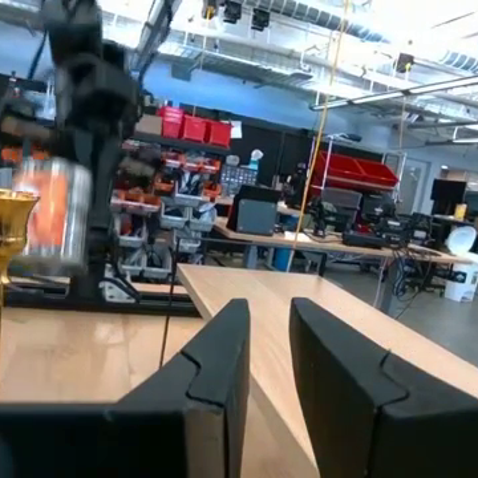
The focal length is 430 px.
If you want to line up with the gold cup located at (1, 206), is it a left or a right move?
Left.
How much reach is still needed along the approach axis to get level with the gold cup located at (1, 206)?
3.9 in.
